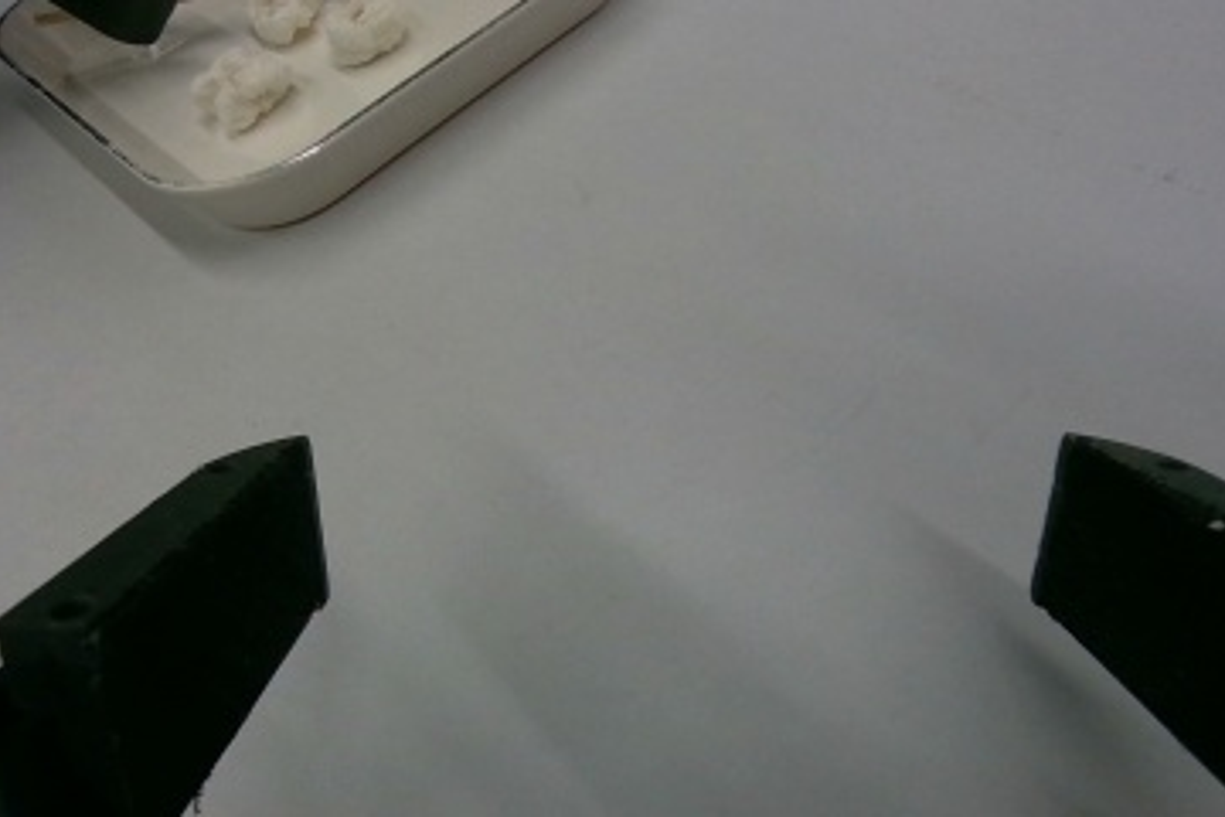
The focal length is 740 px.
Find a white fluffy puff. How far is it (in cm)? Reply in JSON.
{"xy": [246, 83], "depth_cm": 19.1}
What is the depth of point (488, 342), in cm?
14.5
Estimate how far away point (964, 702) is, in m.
0.10
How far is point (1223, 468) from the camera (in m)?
0.11
